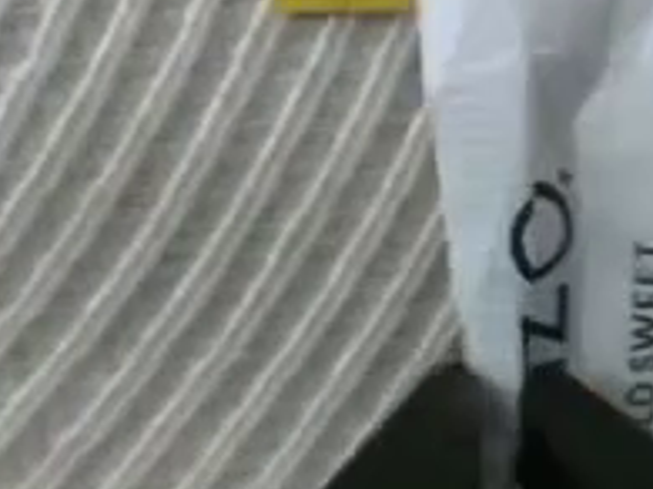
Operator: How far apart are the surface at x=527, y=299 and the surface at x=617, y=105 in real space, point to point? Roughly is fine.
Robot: 2 centimeters.
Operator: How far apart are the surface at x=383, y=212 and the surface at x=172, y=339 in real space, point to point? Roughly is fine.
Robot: 2 centimeters.
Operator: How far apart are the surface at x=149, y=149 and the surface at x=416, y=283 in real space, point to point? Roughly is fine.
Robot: 3 centimeters.
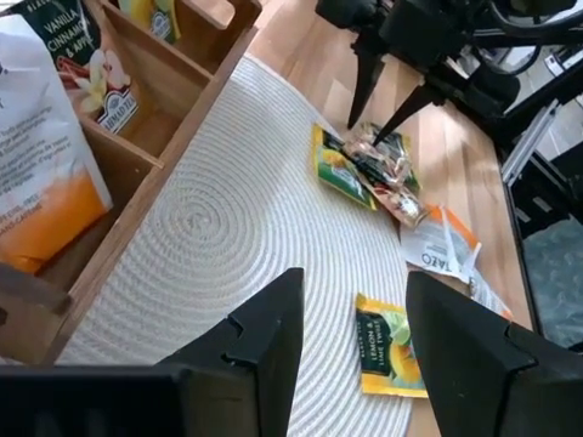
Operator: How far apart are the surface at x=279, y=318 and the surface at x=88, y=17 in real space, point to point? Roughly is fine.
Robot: 20 centimeters.
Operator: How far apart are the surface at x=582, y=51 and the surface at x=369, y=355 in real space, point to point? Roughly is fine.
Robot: 57 centimeters.
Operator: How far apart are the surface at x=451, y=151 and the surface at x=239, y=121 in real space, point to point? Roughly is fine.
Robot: 34 centimeters.
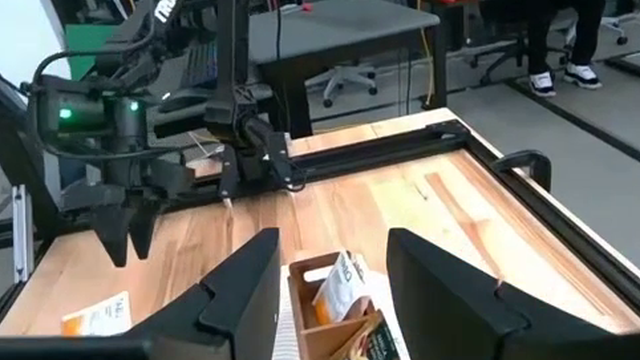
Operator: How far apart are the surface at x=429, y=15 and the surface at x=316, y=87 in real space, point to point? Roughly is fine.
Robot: 258 centimeters.
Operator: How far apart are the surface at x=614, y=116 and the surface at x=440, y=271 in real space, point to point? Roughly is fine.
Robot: 315 centimeters.
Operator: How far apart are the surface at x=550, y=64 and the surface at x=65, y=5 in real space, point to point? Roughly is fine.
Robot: 396 centimeters.
